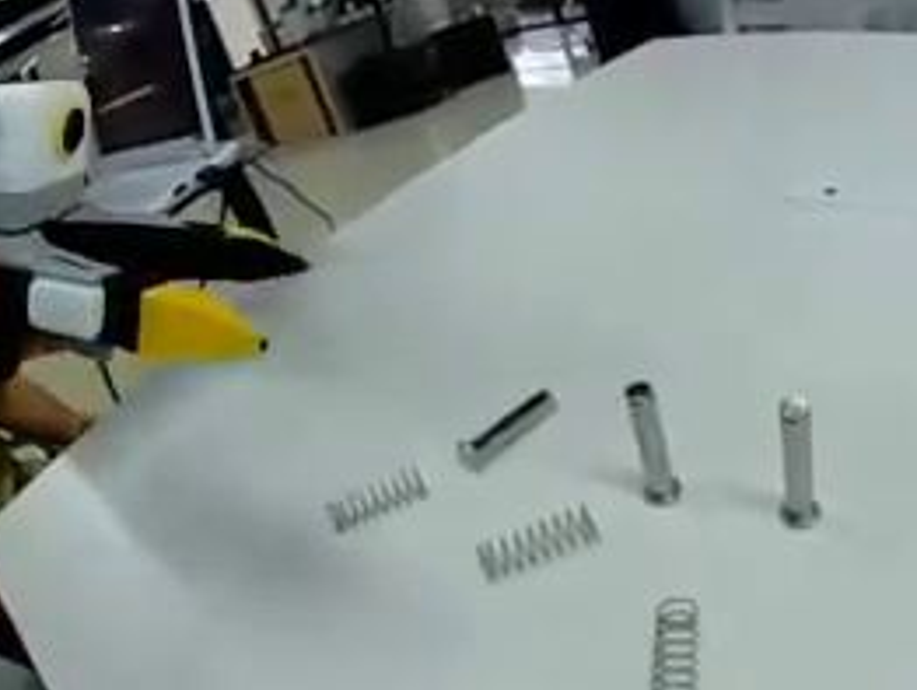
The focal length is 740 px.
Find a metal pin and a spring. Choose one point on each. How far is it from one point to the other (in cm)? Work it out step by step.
Metal pin: at (659, 478), depth ≈ 31.2 cm
Spring: at (572, 530), depth ≈ 32.2 cm
Difference in the image plane ≈ 4.3 cm
Depth difference = 32.2 − 31.2 = 1.0 cm
Straight-line distance = √(difference in the image plane² + depth difference²) = √(4.3² + 1.0²) = 4.4 cm
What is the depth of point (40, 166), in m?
0.245
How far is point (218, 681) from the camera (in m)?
0.318
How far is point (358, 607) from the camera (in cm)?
32.9
